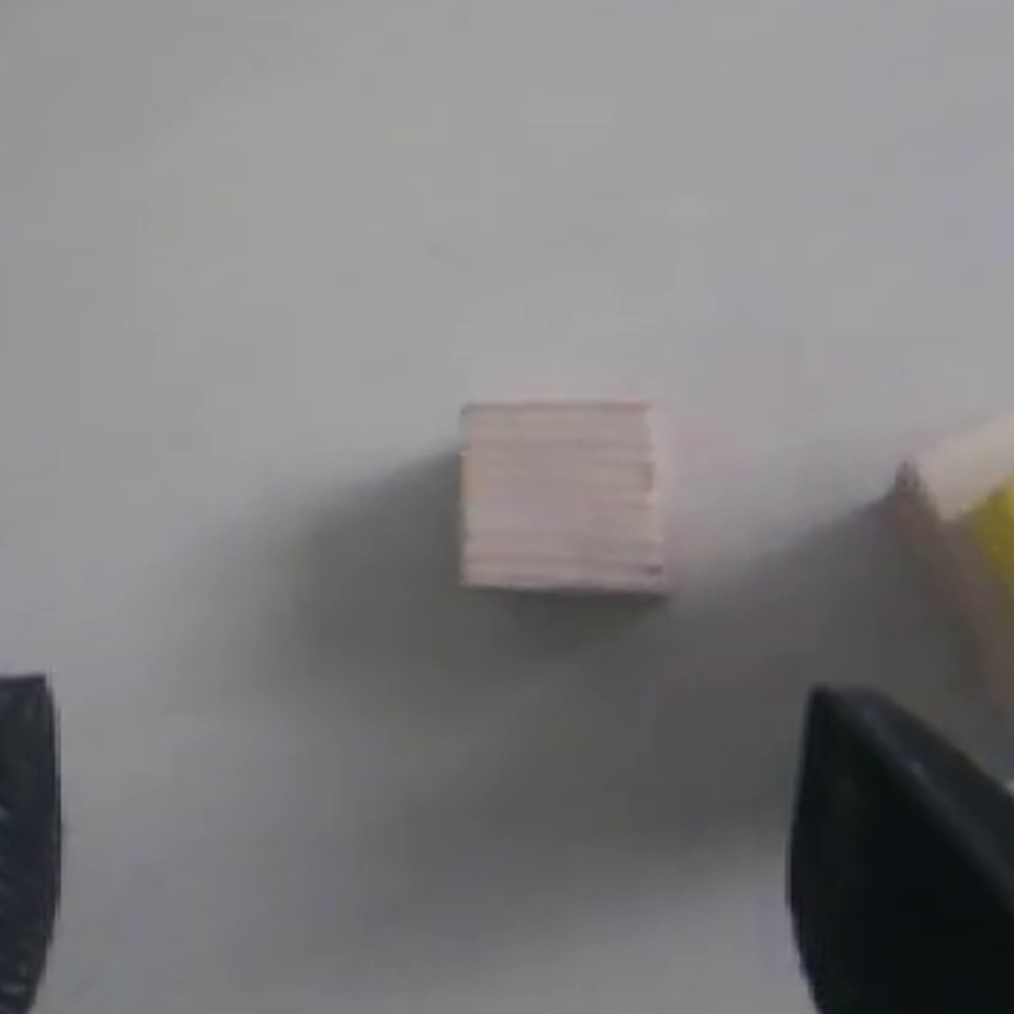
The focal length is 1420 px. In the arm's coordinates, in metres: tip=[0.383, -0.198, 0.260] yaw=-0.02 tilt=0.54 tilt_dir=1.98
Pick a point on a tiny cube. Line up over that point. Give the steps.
Tiny cube: at (563, 517)
Going straight down, the gripper lands at: (676, 649)
Gap right in the image ~ -0.025 m
Gap up in the image ~ 0.035 m
Image right, in the arm's axes = (cos(yaw), sin(yaw)) = (cos(-0.02), sin(-0.02)) = (1.000, -0.020)
Image up, in the arm's axes = (-sin(yaw), cos(yaw)) = (0.020, 1.000)
Move = gap right * image right + gap up * image up = -0.025 * (1.000, -0.020) + 0.035 * (0.020, 1.000) = (-0.024, 0.036) m
Target = tip + move = (0.383, -0.198) + (-0.024, 0.036) = (0.359, -0.162) m
Length of the move = sqrt((-0.024)**2 + 0.036**2) = 0.043 m
Already lined up (within 0.02 m)? 0.043 >= 0.02, so no
